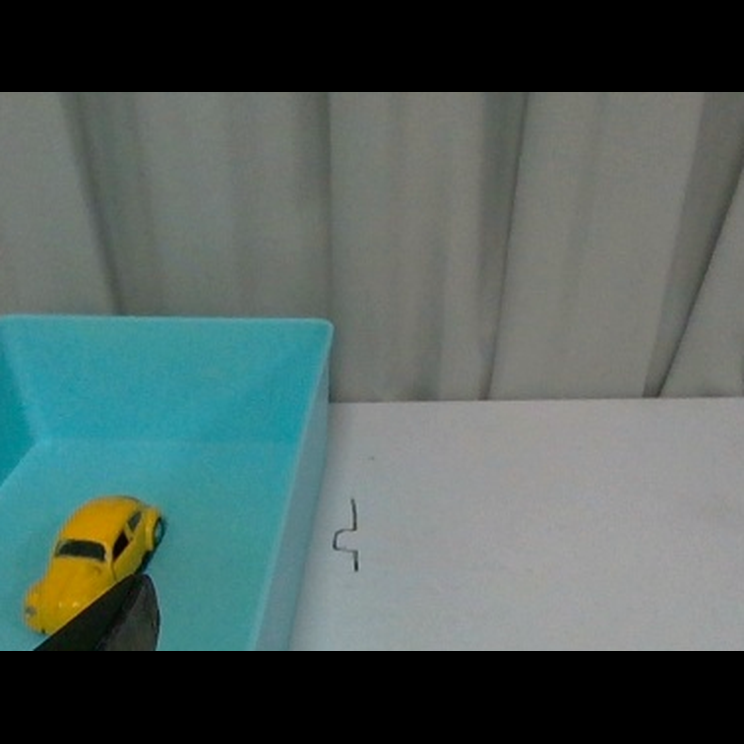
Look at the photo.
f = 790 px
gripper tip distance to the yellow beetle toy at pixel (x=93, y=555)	356 mm.
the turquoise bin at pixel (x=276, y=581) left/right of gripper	Left.
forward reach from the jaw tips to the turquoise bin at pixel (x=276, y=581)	176 mm.
